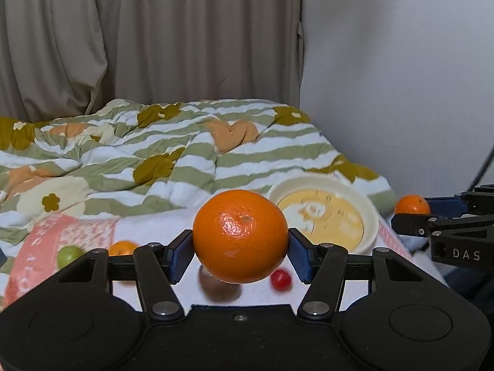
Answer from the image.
> 0.06 meters wide hole, the cherry tomato located at column 281, row 279 pass or not
(A) No
(B) Yes
B
> Depth estimate for the cherry tomato located at column 281, row 279, please.
(A) 1.397 meters
(B) 2.924 meters
(C) 0.319 meters
(D) 0.667 meters
C
